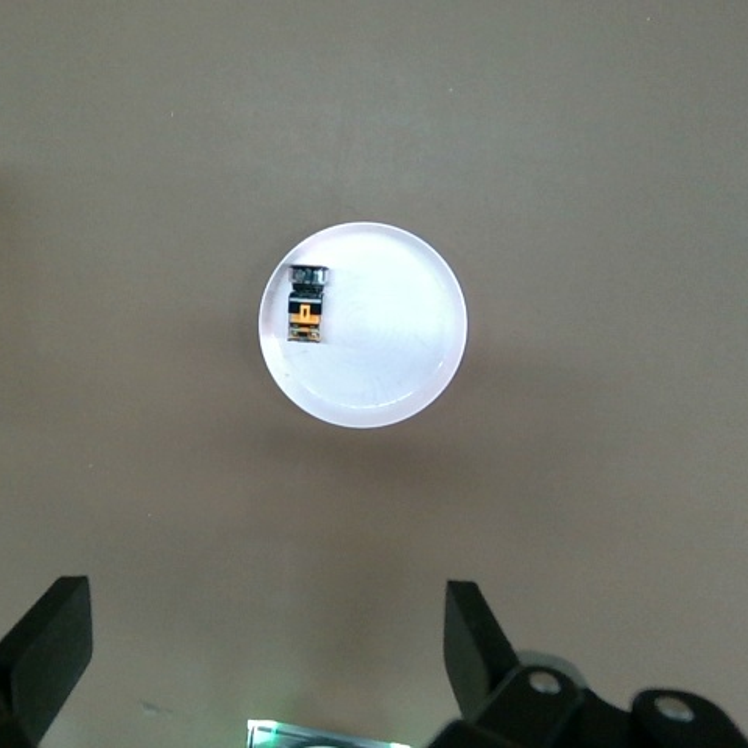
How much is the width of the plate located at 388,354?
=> 184 millimetres
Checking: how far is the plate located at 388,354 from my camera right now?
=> Estimated at 551 millimetres.
